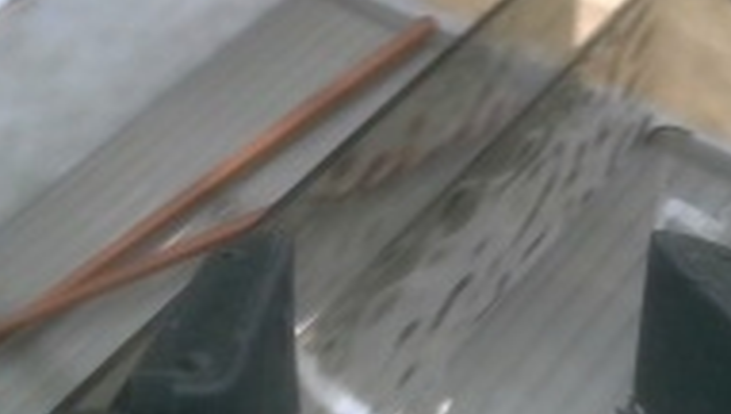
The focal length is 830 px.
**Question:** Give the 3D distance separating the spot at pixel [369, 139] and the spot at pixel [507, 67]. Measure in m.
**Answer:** ~0.067 m

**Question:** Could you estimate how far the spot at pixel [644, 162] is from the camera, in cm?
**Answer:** Its depth is about 30.2 cm.

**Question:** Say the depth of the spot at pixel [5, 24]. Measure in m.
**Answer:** Roughly 0.304 m.

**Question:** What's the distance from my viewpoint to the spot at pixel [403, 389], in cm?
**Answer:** Approximately 25.7 cm.

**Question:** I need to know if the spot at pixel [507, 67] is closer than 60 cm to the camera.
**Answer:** yep

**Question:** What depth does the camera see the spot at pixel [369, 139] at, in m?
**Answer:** Somewhere near 0.231 m.

